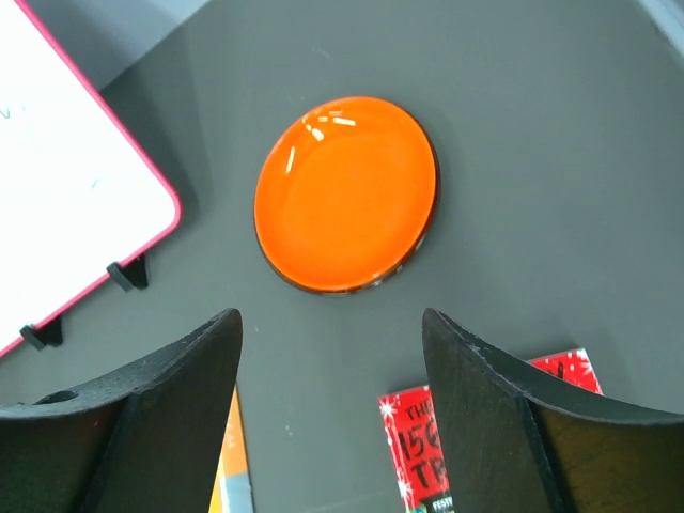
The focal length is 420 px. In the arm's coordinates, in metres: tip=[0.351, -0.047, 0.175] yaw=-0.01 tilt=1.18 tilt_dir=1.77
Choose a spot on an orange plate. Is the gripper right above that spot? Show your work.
Orange plate: pixel (345, 197)
Spot straight below the gripper: (438, 343)
Offset right in the picture ≈ -0.061 m
Offset up in the picture ≈ 0.112 m
Picture right, in the arm's axes = (cos(yaw), sin(yaw)) = (cos(-0.01), sin(-0.01)) = (1.000, -0.010)
Picture up, in the arm's axes = (-sin(yaw), cos(yaw)) = (0.010, 1.000)
Move = offset right × picture right + offset up × picture up = -0.061 × (1.000, -0.010) + 0.112 × (0.010, 1.000) = (-0.060, 0.113) m
Target = tip + move = (0.351, -0.047) + (-0.060, 0.113) = (0.291, 0.066) m
Distance to move = √((-0.060)² + 0.113²) = 0.128 m
Lined up (within 0.02 m)? 0.128 ≥ 0.02, so no
